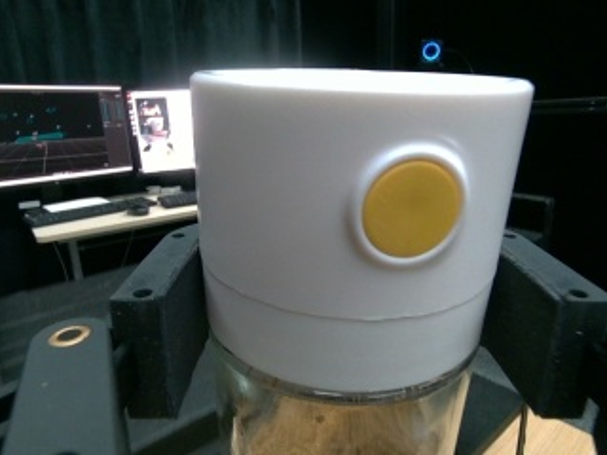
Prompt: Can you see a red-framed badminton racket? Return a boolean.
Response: False

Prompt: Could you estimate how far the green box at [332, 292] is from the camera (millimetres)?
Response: Not in the image

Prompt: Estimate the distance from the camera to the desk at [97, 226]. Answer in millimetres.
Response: 1244 mm

